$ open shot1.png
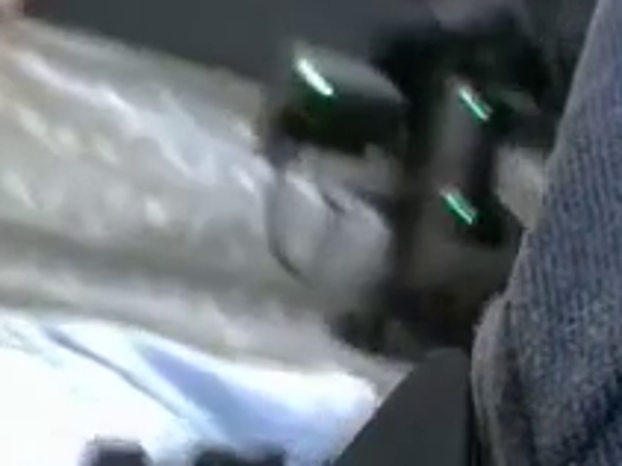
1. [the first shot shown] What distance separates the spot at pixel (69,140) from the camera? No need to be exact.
2.04 meters
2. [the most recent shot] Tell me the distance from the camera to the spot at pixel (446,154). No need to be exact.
0.48 meters
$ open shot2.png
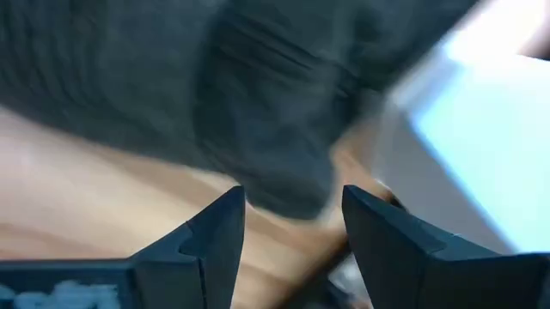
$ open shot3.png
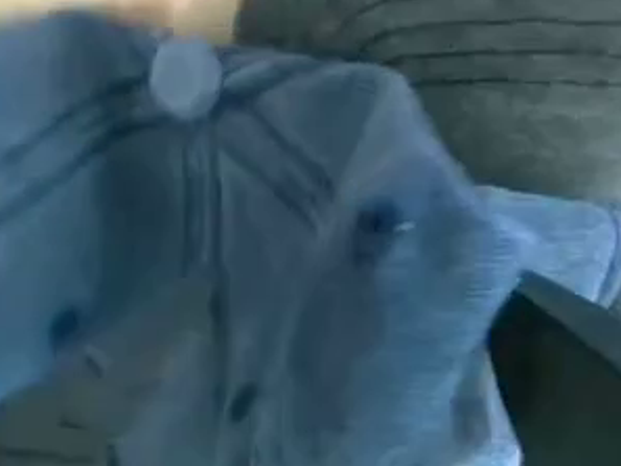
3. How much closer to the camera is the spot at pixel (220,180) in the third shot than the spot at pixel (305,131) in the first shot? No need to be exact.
0.36 meters
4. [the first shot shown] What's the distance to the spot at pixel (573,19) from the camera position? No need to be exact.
0.51 meters
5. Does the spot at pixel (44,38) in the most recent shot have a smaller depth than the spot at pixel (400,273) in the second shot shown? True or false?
false
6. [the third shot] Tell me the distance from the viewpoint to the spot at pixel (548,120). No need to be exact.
0.12 meters
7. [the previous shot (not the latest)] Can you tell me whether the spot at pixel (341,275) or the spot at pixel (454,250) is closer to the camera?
the spot at pixel (454,250)
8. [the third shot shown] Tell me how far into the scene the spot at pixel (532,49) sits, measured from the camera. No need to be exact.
0.12 meters
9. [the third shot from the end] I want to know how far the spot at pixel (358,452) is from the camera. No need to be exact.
0.08 meters
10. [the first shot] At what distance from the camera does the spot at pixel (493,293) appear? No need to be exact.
0.45 meters
